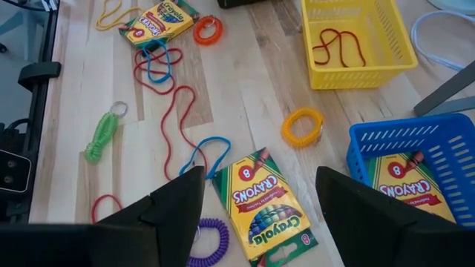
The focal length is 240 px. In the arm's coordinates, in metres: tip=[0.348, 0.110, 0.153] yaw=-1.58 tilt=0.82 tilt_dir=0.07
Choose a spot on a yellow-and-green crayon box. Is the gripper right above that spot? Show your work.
Yellow-and-green crayon box: pixel (259, 204)
Spot straight below the gripper: (260, 218)
Error right in the picture ≈ -0.001 m
Error up in the picture ≈ 0.015 m
Picture right, in the arm's axes = (cos(yaw), sin(yaw)) = (cos(-1.58), sin(-1.58)) = (-0.009, -1.000)
Picture up, in the arm's axes = (-sin(yaw), cos(yaw)) = (1.000, -0.009)
Move = error right × picture right + error up × picture up = -0.001 × (-0.009, -1.000) + 0.015 × (1.000, -0.009) = (0.015, 0.001) m
New position = tip + move = (0.348, 0.110) + (0.015, 0.001) = (0.363, 0.111) m
Length of the move = √(0.015² + 0.001²) = 0.015 m
Lined up (within 0.02 m)? 0.015 < 0.02, so yes
